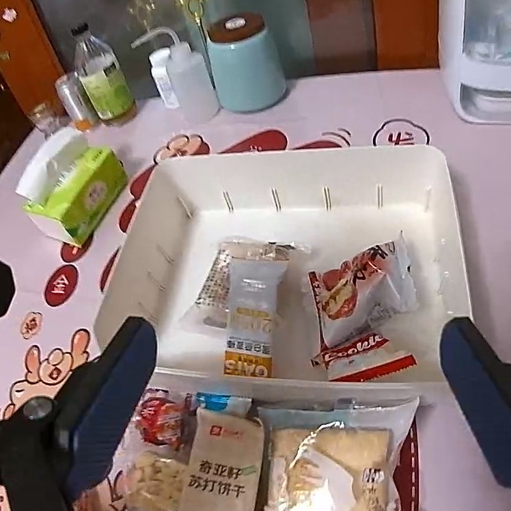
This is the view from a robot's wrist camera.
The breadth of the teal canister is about 0.101 m.
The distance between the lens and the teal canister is 0.581 m.
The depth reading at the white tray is 0.475 m.
